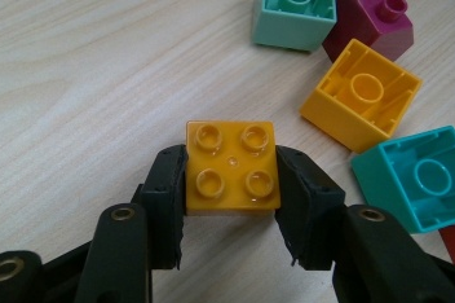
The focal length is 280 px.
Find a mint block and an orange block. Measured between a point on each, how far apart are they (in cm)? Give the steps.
Mint block: at (292, 22), depth ≈ 11.8 cm
Orange block: at (230, 167), depth ≈ 8.9 cm
Gap across the image ≈ 6.6 cm
Depth gap = 11.8 − 8.9 = 2.9 cm
Total distance = √(gap across the image² + depth gap²) = √(6.6² + 2.9²) = 7.2 cm
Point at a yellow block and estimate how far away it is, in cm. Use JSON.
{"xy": [361, 93], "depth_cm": 11.3}
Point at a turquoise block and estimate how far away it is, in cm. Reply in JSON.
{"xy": [428, 178], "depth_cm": 10.1}
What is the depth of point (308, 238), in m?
0.07
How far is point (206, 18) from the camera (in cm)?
14.1
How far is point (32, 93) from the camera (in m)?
0.12
